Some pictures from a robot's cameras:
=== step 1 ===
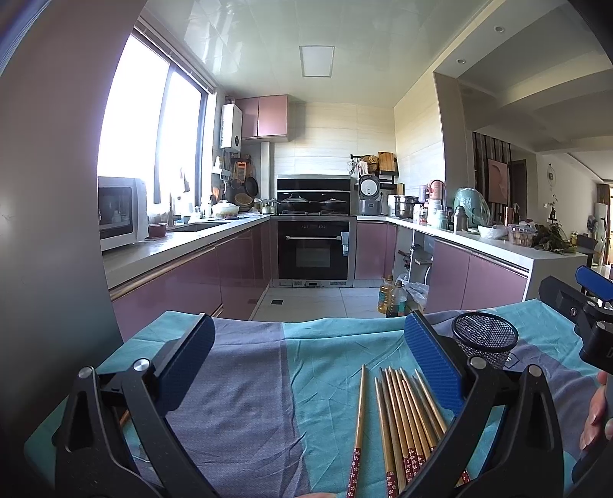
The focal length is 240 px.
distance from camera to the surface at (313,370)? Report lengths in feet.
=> It's about 0.9 feet away.
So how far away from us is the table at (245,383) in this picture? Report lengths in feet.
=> About 0.8 feet.
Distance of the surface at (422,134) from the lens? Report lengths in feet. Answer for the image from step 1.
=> It's roughly 6.4 feet from the lens.
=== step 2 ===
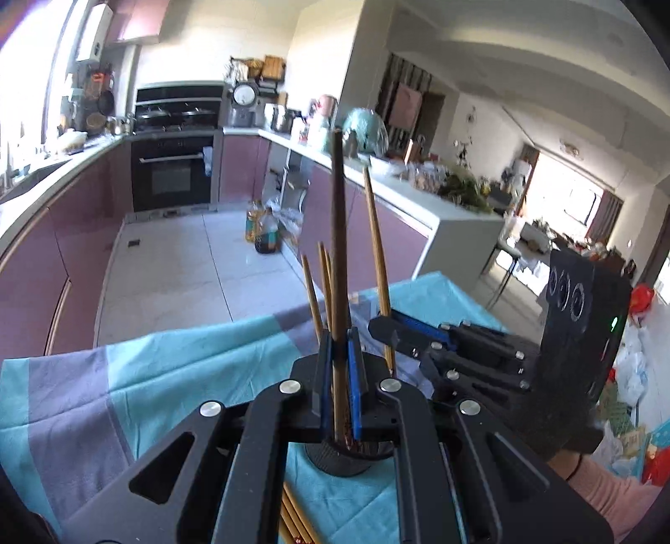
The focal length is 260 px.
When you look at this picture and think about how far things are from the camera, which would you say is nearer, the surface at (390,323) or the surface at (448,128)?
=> The surface at (390,323) is nearer.
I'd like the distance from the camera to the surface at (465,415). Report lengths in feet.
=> About 0.2 feet from the camera.
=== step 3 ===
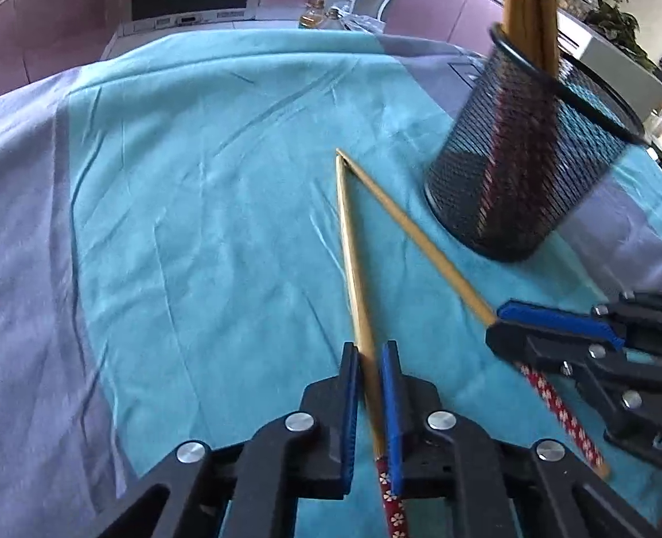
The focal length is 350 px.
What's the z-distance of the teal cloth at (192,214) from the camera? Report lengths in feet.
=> 0.5 feet or so.
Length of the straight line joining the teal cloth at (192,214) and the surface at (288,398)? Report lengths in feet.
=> That's roughly 0.3 feet.
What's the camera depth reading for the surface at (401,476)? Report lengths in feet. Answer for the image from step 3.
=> Roughly 0.2 feet from the viewpoint.
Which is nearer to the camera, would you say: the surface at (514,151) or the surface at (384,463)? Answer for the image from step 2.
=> The surface at (384,463) is nearer.
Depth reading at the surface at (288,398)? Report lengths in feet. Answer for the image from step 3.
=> Roughly 0.4 feet.
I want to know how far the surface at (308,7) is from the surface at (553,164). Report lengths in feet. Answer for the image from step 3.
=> Roughly 8.0 feet.
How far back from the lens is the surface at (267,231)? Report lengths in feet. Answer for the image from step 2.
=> Roughly 5.8 feet from the viewpoint.
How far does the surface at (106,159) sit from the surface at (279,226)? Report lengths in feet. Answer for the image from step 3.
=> 0.3 feet or so.
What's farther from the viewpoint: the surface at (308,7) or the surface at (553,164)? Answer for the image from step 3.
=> The surface at (308,7) is the more distant one.
